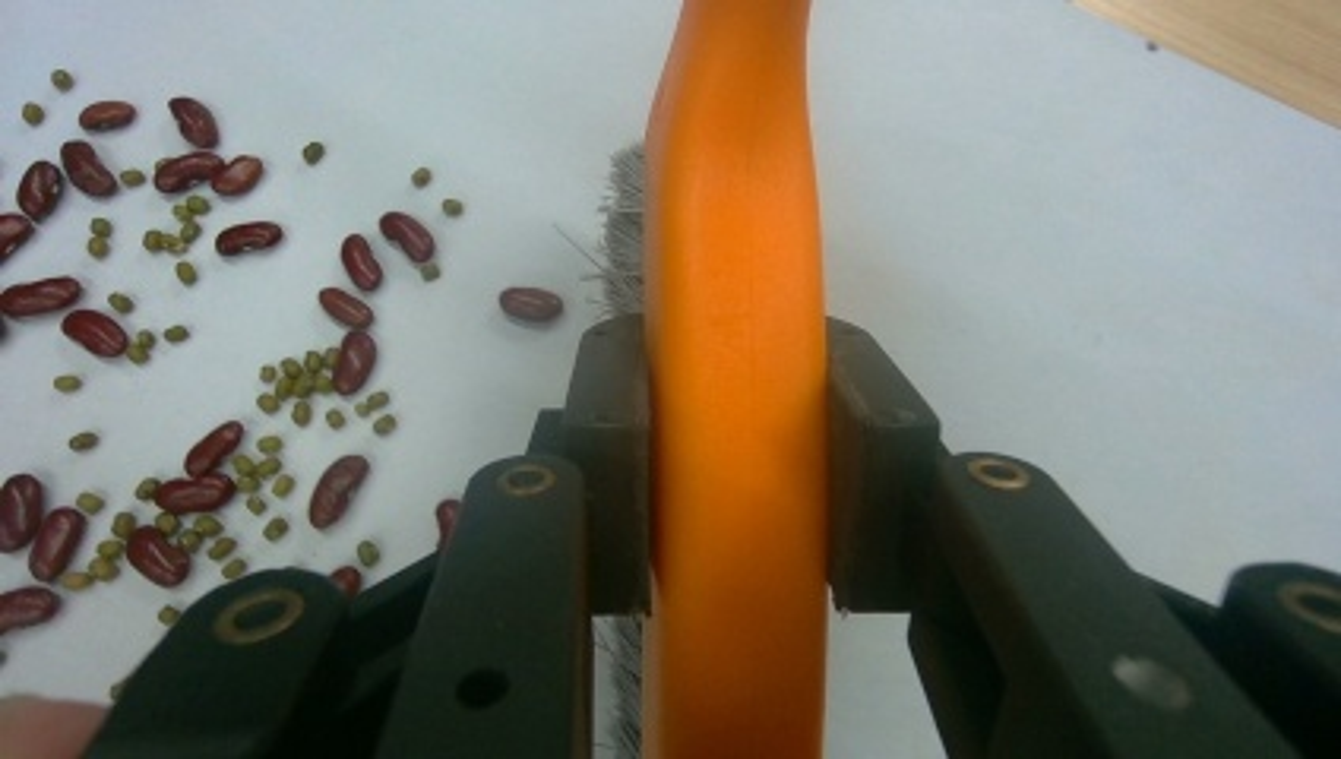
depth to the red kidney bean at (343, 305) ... 17.2 cm
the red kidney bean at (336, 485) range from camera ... 15.9 cm
